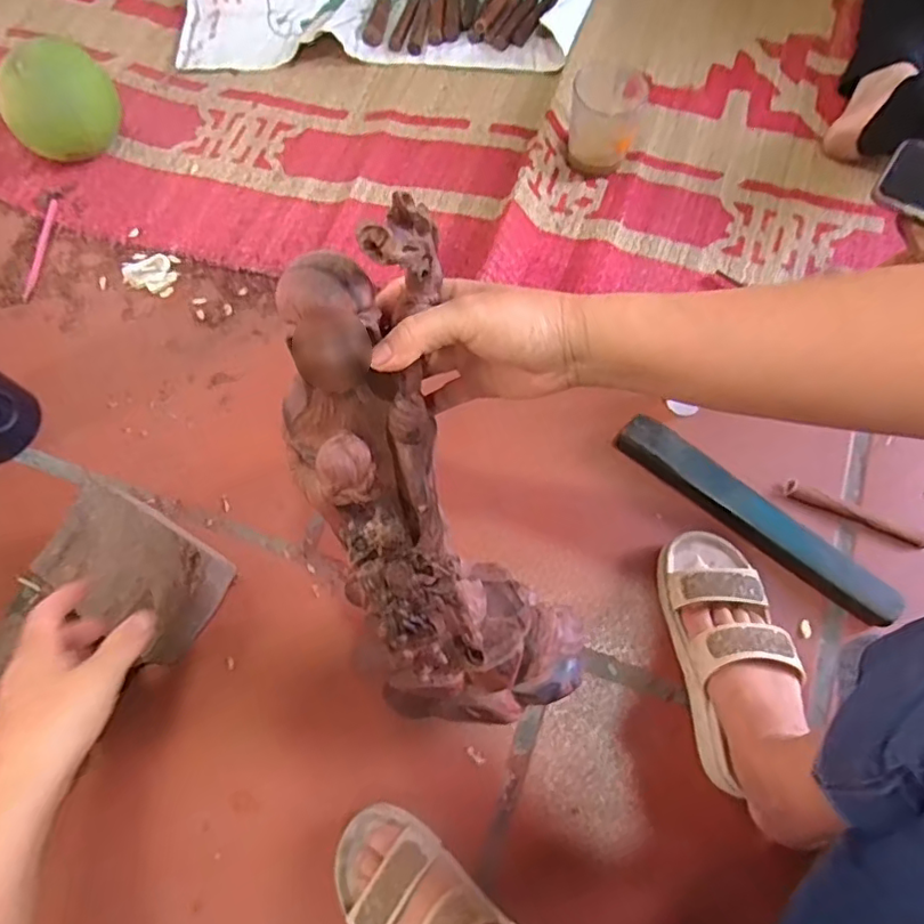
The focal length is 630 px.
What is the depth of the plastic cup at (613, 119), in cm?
78.9
